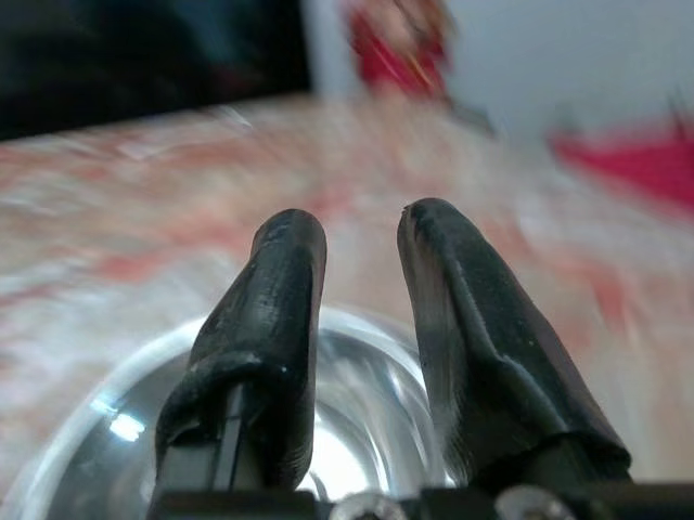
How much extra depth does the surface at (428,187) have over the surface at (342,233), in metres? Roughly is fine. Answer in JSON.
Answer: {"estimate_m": 0.08}
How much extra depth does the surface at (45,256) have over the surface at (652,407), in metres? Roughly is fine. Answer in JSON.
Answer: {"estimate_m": 0.19}
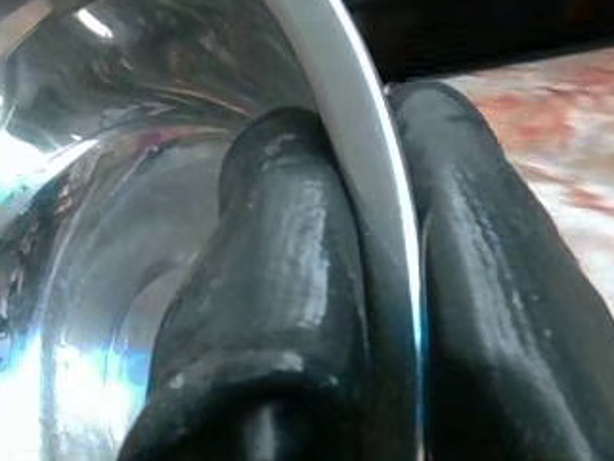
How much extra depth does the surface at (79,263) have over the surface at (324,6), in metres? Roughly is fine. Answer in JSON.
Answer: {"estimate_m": 0.07}
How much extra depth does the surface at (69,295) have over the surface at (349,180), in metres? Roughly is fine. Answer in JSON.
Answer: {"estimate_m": 0.08}
